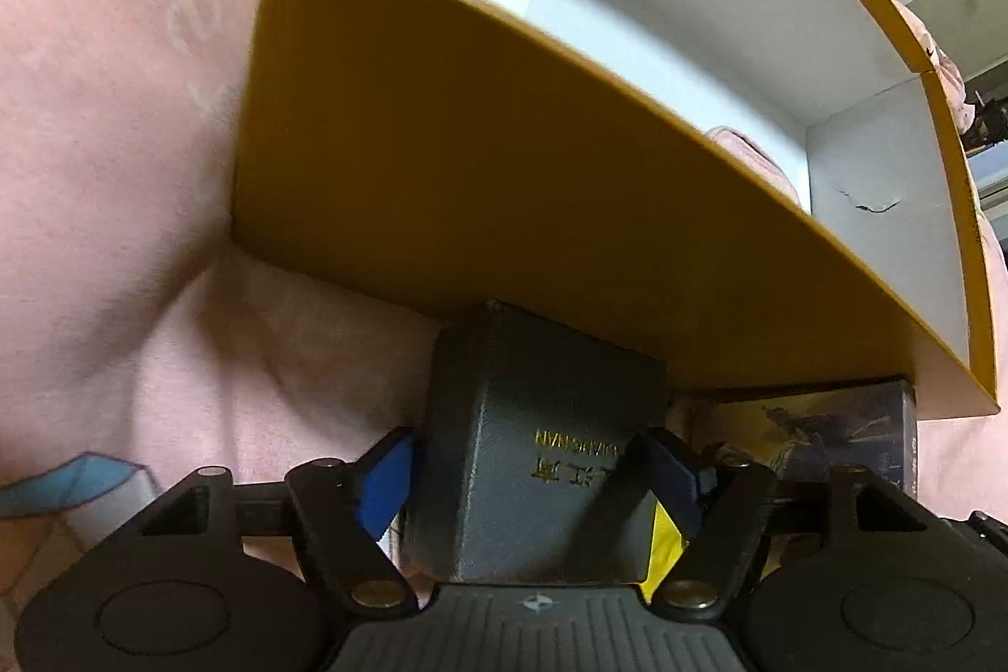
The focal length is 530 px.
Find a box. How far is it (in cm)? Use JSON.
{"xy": [536, 408], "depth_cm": 13.3}
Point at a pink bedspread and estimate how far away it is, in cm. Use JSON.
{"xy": [123, 334], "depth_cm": 7.8}
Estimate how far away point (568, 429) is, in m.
0.138
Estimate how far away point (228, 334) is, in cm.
12.1
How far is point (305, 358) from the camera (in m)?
0.134
